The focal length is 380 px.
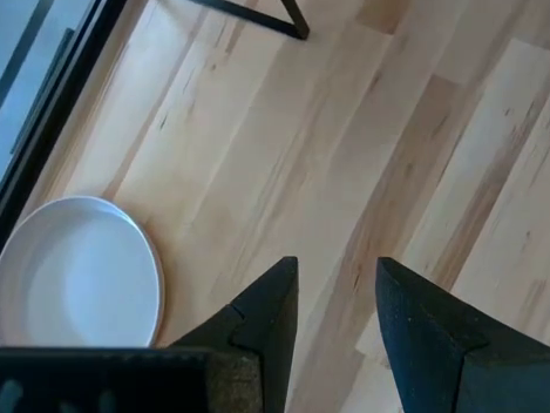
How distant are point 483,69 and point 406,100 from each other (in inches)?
2.55

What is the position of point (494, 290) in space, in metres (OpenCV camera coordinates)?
(0.165, 0.063, 0.271)

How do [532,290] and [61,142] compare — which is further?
[61,142]

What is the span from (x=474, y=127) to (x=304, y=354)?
0.752 feet

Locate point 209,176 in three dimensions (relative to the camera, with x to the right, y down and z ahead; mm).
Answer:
(-59, -27, 355)

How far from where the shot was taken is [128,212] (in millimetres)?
377

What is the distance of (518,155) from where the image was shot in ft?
0.906

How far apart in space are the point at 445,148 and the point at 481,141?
2.8 cm

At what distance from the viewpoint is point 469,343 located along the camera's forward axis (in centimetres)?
5.8

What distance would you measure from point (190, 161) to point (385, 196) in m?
0.181

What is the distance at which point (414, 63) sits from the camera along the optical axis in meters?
0.309

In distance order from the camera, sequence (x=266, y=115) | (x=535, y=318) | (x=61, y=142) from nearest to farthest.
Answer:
(x=535, y=318) < (x=266, y=115) < (x=61, y=142)

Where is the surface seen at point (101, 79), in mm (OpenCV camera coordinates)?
(-178, -131, 406)

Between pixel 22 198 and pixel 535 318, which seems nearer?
pixel 535 318

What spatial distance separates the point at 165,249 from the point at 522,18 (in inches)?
14.23

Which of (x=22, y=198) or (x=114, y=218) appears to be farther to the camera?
(x=22, y=198)

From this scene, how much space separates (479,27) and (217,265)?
0.298m

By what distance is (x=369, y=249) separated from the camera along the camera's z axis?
0.995ft

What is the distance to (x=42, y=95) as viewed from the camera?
407 mm

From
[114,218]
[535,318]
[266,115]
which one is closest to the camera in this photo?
[535,318]

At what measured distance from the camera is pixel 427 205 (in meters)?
0.293

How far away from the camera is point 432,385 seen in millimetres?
68

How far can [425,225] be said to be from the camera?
0.957 ft
